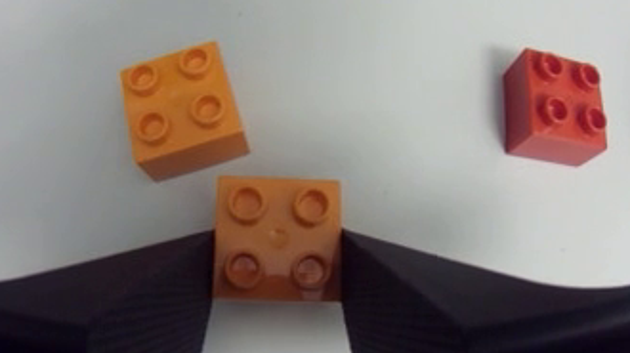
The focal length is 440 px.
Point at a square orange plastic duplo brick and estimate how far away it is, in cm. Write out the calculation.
Location: (275, 212)
Edge pixels: (276, 300), (280, 180)
Apparent size = √((280 − 276)² + (300 − 180)²) = 120 px
Real size ≈ 3.1 cm
Depth = focal length × real size / apparent size = 440 × 3.1 / 120 = 11.4 cm
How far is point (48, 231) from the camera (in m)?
0.125
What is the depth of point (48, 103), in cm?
14.2
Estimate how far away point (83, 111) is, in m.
0.141
